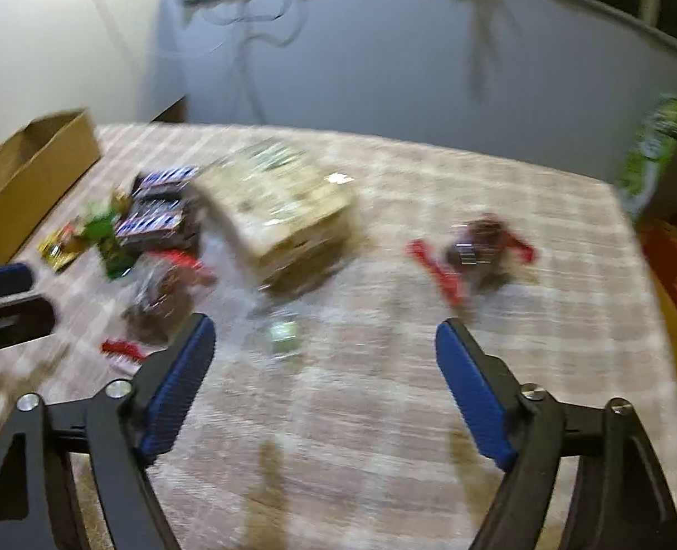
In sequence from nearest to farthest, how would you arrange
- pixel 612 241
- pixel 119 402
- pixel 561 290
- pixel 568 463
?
1. pixel 119 402
2. pixel 568 463
3. pixel 561 290
4. pixel 612 241

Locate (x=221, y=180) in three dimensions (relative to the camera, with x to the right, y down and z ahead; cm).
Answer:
(-8.7, -7.0, 23.9)

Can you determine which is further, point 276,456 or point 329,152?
point 329,152

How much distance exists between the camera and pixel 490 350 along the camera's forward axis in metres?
0.192

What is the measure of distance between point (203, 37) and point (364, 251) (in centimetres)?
73.1

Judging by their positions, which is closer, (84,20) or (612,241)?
(612,241)

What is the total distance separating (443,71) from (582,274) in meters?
0.535

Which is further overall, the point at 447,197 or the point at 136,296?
the point at 447,197

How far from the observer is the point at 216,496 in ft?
0.453

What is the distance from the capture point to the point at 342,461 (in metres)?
0.154

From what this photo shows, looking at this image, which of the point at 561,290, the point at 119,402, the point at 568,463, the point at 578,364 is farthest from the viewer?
the point at 561,290

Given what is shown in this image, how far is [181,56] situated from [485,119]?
74.3cm

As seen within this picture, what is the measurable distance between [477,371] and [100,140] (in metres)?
0.495

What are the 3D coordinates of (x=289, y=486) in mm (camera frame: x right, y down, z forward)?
(-22, 105, 145)

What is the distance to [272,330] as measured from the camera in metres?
0.203

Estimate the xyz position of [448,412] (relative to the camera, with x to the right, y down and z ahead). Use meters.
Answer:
(0.060, 0.076, 0.170)

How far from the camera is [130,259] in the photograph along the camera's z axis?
8.88 inches

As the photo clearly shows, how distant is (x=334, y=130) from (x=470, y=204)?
55.7cm

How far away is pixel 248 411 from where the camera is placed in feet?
0.557

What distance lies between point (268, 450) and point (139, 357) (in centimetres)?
9.8

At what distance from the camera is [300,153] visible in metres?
0.257

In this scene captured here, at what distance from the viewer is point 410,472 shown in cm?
15.0

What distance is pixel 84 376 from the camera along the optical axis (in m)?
0.170
